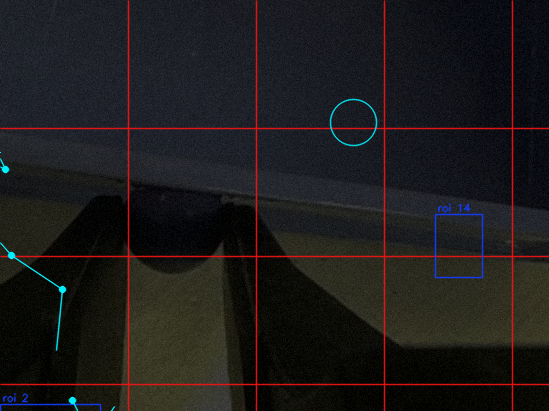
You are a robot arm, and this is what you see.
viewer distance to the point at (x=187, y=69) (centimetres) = 18.4
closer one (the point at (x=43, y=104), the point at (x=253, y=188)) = point at (x=253, y=188)
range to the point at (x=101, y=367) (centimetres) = 11.0
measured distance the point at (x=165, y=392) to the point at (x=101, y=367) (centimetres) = 7.1
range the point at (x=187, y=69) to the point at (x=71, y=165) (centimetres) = 9.0
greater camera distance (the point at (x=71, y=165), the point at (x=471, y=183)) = point at (x=471, y=183)
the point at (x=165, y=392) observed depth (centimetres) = 17.9
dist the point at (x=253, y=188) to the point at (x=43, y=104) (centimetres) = 8.0
